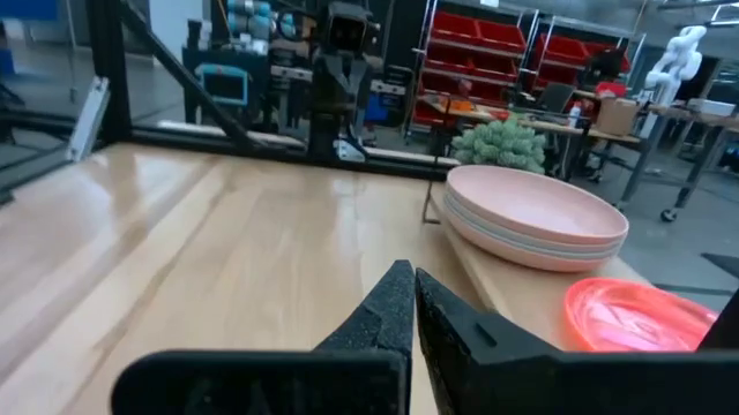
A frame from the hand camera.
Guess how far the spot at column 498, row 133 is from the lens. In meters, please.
approx. 0.610 m

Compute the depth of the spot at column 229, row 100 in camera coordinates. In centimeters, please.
approx. 253.8 cm

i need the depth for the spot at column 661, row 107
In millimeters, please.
approx. 2852 mm

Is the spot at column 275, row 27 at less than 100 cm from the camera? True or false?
false

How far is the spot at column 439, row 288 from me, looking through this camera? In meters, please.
approx. 0.085 m

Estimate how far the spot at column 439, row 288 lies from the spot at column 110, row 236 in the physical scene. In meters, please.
approx. 0.417 m

